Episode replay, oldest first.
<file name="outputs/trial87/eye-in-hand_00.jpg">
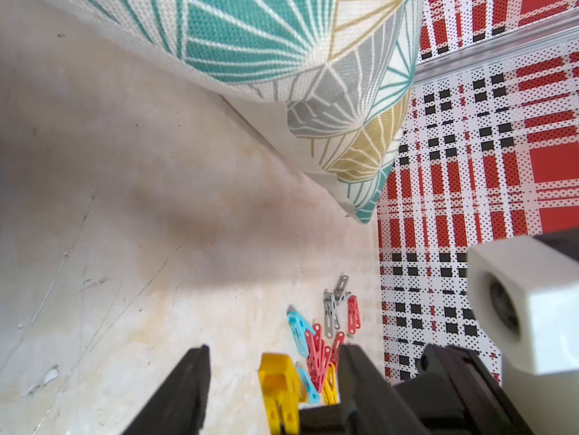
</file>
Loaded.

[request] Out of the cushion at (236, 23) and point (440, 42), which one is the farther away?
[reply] Point (440, 42)
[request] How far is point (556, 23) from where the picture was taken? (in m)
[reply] Approx. 0.568 metres
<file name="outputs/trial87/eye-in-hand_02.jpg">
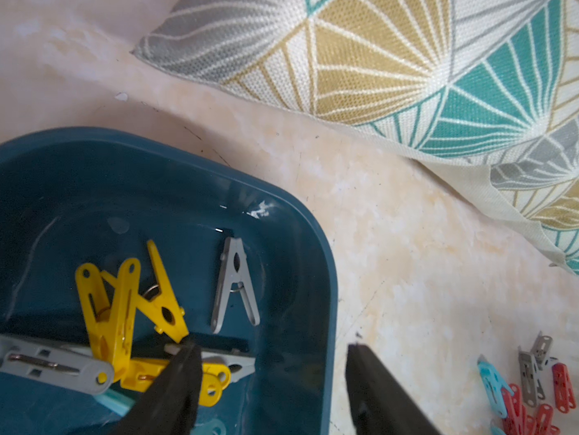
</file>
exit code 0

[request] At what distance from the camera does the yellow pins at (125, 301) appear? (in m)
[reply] Approx. 0.139 metres
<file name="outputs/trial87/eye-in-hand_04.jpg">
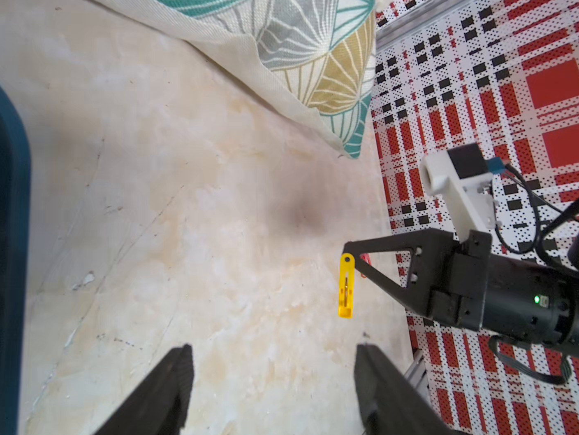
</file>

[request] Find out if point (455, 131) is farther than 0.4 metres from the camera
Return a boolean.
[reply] True
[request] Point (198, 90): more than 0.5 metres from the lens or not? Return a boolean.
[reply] False
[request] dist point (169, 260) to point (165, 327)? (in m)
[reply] Approx. 0.047 metres
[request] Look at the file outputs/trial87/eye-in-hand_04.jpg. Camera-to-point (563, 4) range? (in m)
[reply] Approx. 0.549 metres
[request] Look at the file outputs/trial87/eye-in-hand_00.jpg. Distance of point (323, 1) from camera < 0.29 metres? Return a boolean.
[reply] True
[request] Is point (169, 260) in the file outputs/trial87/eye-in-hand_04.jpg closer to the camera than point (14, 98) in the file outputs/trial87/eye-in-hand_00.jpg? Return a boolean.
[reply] False
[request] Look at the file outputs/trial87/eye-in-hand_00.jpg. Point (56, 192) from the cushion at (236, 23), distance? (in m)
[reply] Approx. 0.125 metres
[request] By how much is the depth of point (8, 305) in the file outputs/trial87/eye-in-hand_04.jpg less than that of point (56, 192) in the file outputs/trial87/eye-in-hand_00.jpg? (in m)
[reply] 0.048 metres
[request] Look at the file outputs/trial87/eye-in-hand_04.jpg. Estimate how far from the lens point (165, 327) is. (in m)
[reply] Approx. 0.206 metres
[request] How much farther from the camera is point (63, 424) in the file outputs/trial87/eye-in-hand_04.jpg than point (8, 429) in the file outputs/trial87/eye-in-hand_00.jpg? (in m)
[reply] 0.028 metres
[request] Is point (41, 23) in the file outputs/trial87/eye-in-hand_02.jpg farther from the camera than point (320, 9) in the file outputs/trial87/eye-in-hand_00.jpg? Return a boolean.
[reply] True
